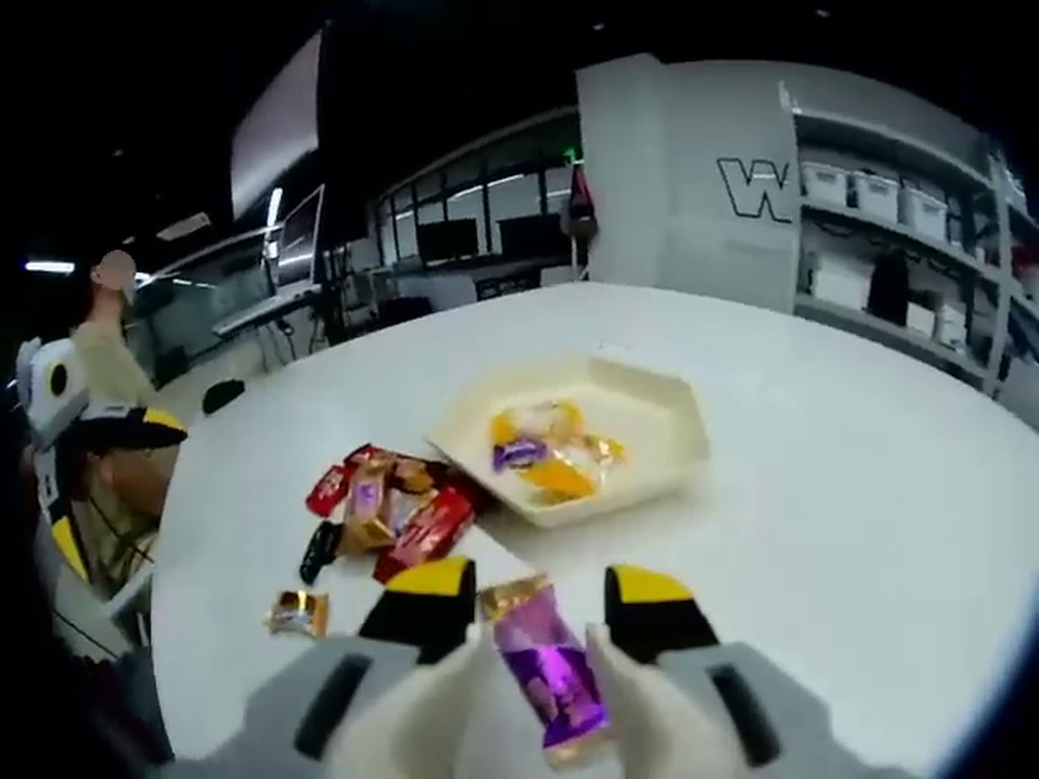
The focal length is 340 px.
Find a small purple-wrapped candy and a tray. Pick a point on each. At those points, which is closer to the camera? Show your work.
Small purple-wrapped candy: pixel (521, 453), depth ≈ 23.3 cm
Tray: pixel (637, 406), depth ≈ 30.0 cm
Compare the depths: 23.3 < 30.0
Closer: small purple-wrapped candy
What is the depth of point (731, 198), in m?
1.758
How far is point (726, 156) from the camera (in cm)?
161.3
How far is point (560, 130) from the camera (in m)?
2.569
